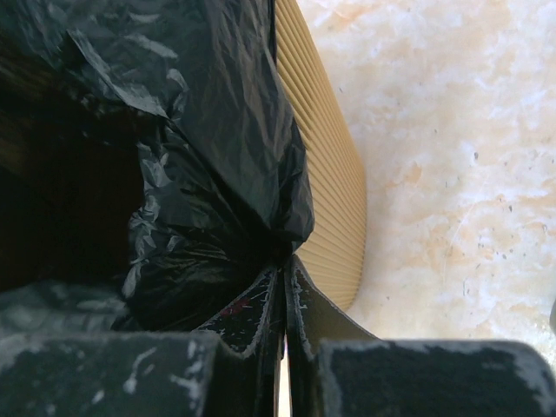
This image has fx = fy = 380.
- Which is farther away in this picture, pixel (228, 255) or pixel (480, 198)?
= pixel (480, 198)
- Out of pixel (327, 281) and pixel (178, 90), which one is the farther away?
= pixel (327, 281)
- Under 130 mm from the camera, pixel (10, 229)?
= nope
